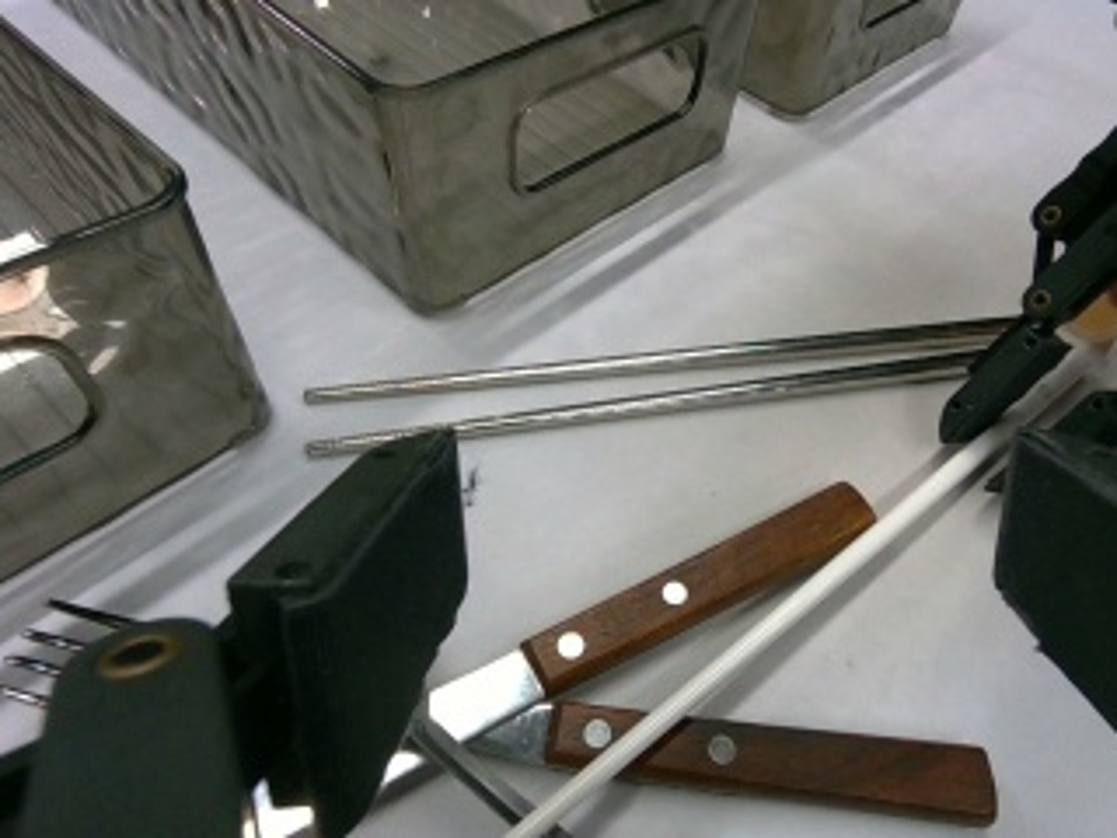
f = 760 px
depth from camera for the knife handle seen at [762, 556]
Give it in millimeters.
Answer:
189 millimeters
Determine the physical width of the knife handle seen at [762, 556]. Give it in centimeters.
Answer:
1.4 centimeters
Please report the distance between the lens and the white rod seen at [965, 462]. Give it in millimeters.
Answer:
222 millimeters
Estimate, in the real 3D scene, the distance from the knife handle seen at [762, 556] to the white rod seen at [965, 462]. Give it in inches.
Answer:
2.9 inches
